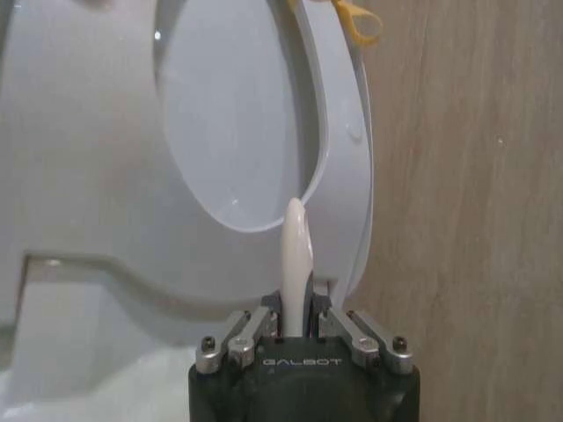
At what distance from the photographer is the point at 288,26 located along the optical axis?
40.0cm

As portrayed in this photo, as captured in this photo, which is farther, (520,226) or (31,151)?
(520,226)

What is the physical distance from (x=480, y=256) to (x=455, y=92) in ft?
0.913

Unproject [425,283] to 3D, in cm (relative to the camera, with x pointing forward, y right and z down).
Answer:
(62.2, 31.0, 10.7)

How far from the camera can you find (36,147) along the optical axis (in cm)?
17.5

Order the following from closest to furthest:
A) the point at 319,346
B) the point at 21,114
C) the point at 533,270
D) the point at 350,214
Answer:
the point at 319,346
the point at 21,114
the point at 350,214
the point at 533,270

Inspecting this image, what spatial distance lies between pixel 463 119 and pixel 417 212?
0.176 m

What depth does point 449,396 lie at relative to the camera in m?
0.556

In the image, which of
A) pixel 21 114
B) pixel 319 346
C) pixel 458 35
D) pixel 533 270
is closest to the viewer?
pixel 319 346

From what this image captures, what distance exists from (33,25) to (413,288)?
0.677 m

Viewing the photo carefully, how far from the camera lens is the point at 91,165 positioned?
0.190 m

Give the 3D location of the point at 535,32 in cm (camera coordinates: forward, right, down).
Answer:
(53.0, 47.2, -26.2)

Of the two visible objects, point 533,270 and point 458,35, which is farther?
point 458,35

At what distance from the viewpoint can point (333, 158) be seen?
13.79 inches

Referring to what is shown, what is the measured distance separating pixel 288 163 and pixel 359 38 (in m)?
0.183

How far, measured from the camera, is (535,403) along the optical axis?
0.459 metres

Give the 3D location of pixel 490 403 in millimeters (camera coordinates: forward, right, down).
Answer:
(504, 367, 247)

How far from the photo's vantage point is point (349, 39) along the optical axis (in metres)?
0.428

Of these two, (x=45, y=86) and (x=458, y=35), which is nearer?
(x=45, y=86)

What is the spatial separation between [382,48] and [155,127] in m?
0.774

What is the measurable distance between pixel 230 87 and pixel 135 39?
136 millimetres

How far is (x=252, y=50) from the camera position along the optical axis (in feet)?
1.195

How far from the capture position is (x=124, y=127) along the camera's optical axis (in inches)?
7.91
